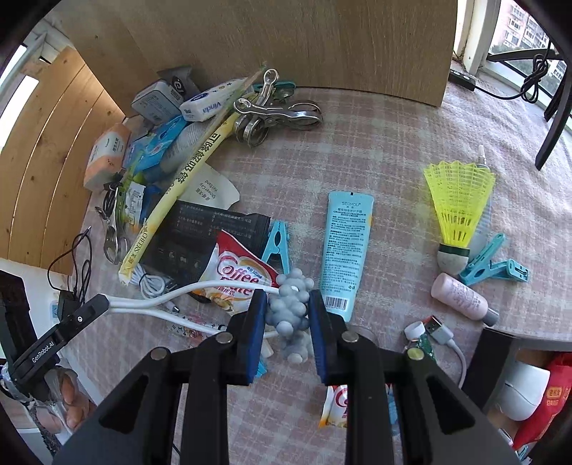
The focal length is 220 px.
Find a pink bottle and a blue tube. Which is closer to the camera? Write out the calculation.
Pink bottle: pixel (461, 297), depth: about 11.7 cm
Blue tube: pixel (347, 250), depth: about 15.6 cm
Compare the depths: 11.7 < 15.6
Closer: pink bottle
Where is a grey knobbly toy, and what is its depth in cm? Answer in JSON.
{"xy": [290, 311], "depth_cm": 11.2}
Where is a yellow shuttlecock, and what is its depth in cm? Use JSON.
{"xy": [458, 207], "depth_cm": 12.0}
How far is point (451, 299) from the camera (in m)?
0.121
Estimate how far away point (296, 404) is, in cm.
15.1
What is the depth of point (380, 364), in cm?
6.1
